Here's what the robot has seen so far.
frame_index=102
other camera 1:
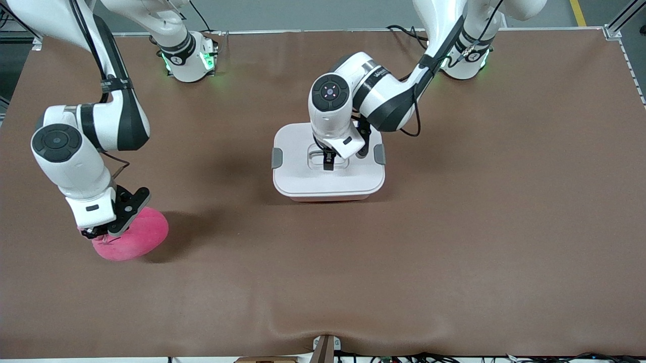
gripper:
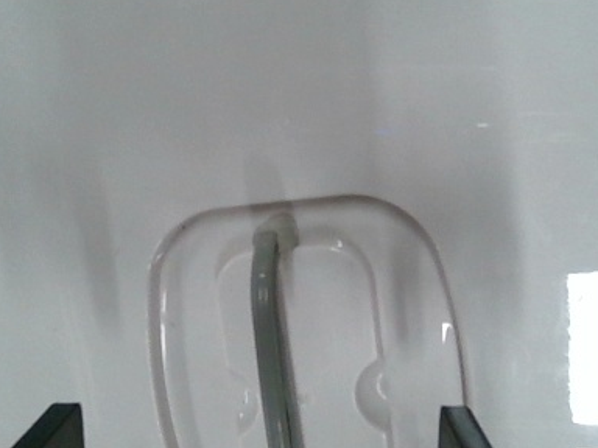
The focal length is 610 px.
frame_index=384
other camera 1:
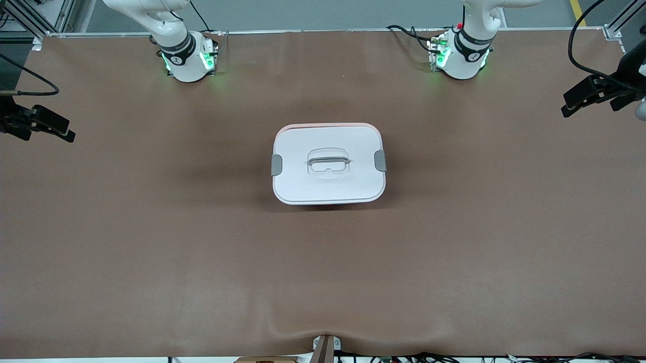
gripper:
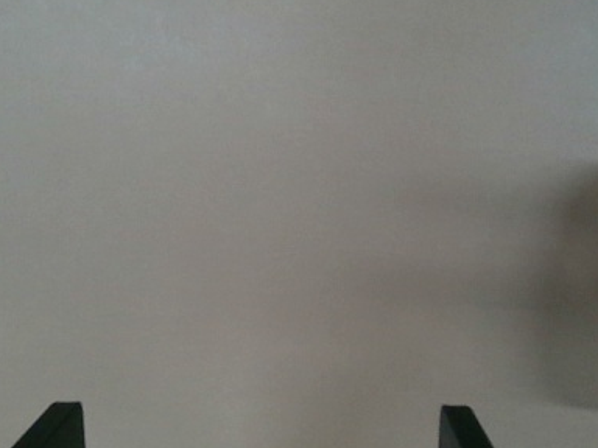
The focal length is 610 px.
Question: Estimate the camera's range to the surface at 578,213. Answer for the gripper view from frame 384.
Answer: 63.8 cm

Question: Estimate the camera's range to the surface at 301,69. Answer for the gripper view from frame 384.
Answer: 62.0 cm

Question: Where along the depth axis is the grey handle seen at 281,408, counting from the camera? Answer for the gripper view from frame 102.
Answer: 18.7 cm

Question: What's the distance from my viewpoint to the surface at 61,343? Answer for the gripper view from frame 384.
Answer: 69.5 cm

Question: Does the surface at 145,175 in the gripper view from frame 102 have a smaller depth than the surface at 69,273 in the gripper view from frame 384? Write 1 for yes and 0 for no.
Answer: 1

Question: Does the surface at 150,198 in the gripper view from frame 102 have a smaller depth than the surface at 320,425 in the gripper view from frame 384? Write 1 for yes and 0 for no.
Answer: 1

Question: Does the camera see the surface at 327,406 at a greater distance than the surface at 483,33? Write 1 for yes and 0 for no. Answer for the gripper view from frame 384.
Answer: 1

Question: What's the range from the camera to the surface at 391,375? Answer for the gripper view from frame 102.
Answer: 18.1 cm

